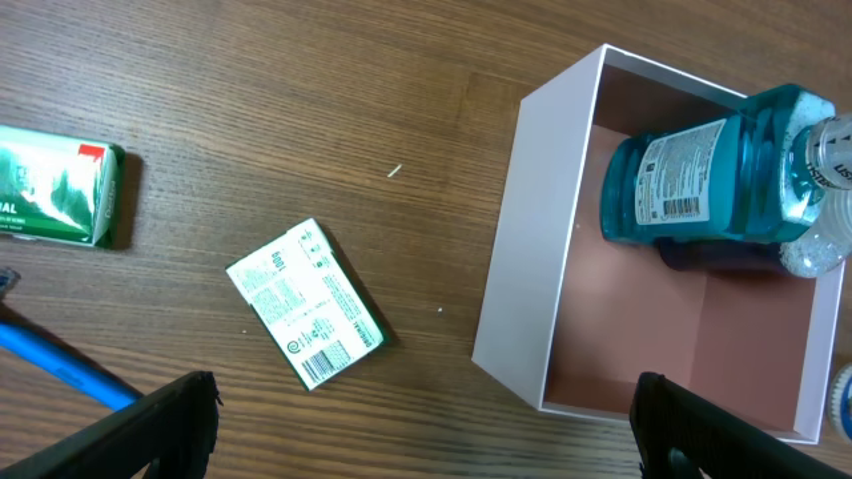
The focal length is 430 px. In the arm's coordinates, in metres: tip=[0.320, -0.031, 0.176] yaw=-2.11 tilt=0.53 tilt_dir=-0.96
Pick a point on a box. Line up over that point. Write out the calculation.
Box: pixel (595, 317)
Going straight down, the gripper lands at: (359, 304)
Error right in the picture ≈ 0.178 m
Error up in the picture ≈ -0.017 m
Picture right, in the arm's axes = (cos(yaw), sin(yaw)) = (cos(-2.11), sin(-2.11)) = (-0.513, -0.858)
Picture up, in the arm's axes = (-sin(yaw), cos(yaw)) = (0.858, -0.513)
Move = error right × picture right + error up × picture up = 0.178 × (-0.513, -0.858) + (-0.017) × (0.858, -0.513) = (-0.106, -0.144) m
Target = tip + move = (0.320, -0.031) + (-0.106, -0.144) = (0.214, -0.175) m
Length of the move = √((-0.106)² + (-0.144)²) = 0.179 m
Already lined up (within 0.02 m)? 0.179 ≥ 0.02, so no
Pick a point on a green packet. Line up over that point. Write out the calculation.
Green packet: pixel (60, 170)
Going straight down, the gripper lands at: (359, 304)
Error right in the picture ≈ -0.152 m
Error up in the picture ≈ 0.071 m
Picture right, in the arm's axes = (cos(yaw), sin(yaw)) = (cos(-2.11), sin(-2.11)) = (-0.513, -0.858)
Picture up, in the arm's axes = (-sin(yaw), cos(yaw)) = (0.858, -0.513)
Move = error right × picture right + error up × picture up = -0.152 × (-0.513, -0.858) + 0.071 × (0.858, -0.513) = (0.139, 0.094) m
Target = tip + move = (0.320, -0.031) + (0.139, 0.094) = (0.459, 0.063) m
Length of the move = √(0.139² + 0.094²) = 0.168 m
Already lined up (within 0.02 m)? 0.168 ≥ 0.02, so no
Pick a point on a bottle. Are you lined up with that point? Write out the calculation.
Bottle: pixel (726, 180)
Going straight down, the gripper lands at: (359, 304)
Error right in the picture ≈ 0.182 m
Error up in the picture ≈ 0.069 m
Picture right, in the arm's axes = (cos(yaw), sin(yaw)) = (cos(-2.11), sin(-2.11)) = (-0.513, -0.858)
Picture up, in the arm's axes = (-sin(yaw), cos(yaw)) = (0.858, -0.513)
Move = error right × picture right + error up × picture up = 0.182 × (-0.513, -0.858) + 0.069 × (0.858, -0.513) = (-0.034, -0.192) m
Target = tip + move = (0.320, -0.031) + (-0.034, -0.192) = (0.286, -0.223) m
Length of the move = √((-0.034)² + (-0.192)²) = 0.195 m
Lined up (within 0.02 m)? 0.195 ≥ 0.02, so no
